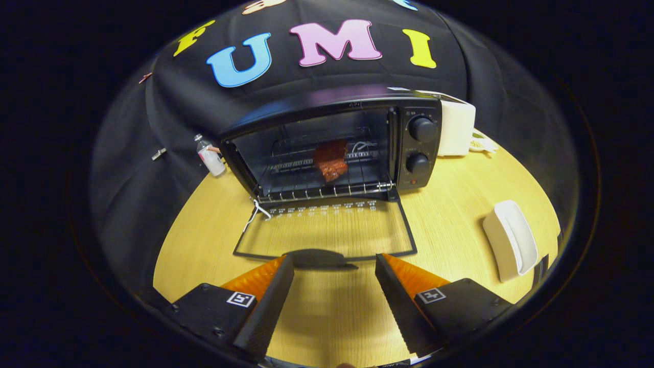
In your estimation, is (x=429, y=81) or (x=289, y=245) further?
(x=429, y=81)

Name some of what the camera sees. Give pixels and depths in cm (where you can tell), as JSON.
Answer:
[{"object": "dark handle", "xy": [319, 258]}, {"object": "white dish", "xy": [511, 245]}, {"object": "small white bottle", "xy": [210, 157], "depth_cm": 44.8}, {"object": "white appliance", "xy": [456, 128], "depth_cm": 26.5}, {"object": "wire rack", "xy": [327, 191]}, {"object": "black toaster oven", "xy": [352, 110], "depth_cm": 17.2}]

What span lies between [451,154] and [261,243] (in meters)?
0.465

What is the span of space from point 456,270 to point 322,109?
0.298m

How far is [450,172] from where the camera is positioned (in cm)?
30.3

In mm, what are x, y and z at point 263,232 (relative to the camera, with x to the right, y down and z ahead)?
(-127, 88, 284)

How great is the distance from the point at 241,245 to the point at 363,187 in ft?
0.823

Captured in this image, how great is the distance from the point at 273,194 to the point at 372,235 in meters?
0.180

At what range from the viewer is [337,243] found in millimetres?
241

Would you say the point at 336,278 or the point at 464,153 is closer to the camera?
the point at 336,278

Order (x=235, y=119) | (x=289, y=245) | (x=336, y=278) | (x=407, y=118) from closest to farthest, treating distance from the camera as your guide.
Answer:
(x=407, y=118) < (x=336, y=278) < (x=289, y=245) < (x=235, y=119)

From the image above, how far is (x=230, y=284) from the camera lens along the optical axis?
0.267 feet

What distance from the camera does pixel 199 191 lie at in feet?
1.578

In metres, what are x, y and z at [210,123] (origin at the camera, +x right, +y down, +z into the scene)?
(-0.579, -0.369, 0.574)

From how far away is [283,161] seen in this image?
34.2 cm

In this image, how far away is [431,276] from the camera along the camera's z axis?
88 millimetres

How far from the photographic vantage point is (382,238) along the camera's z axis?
231 millimetres

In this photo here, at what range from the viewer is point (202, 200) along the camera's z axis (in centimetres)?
42.7
